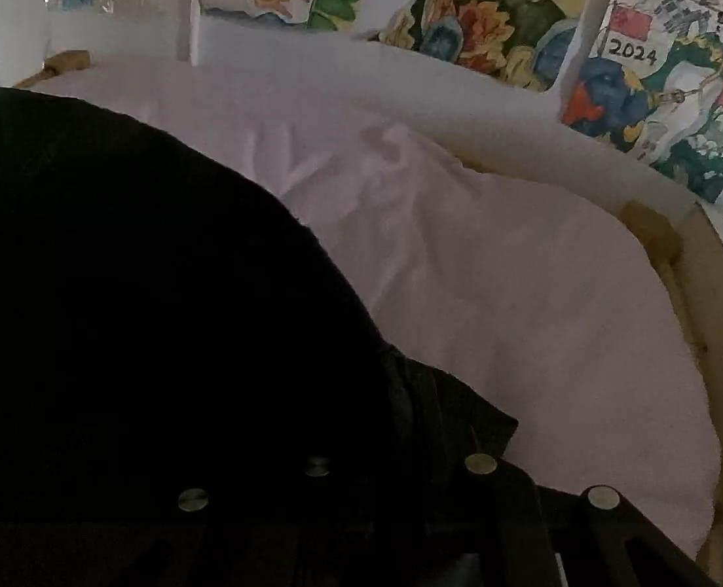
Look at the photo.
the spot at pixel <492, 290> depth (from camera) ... 0.31 m
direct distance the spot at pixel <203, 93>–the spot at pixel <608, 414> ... 0.53 m
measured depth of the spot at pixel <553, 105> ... 0.41 m
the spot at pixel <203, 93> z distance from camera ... 0.42 m
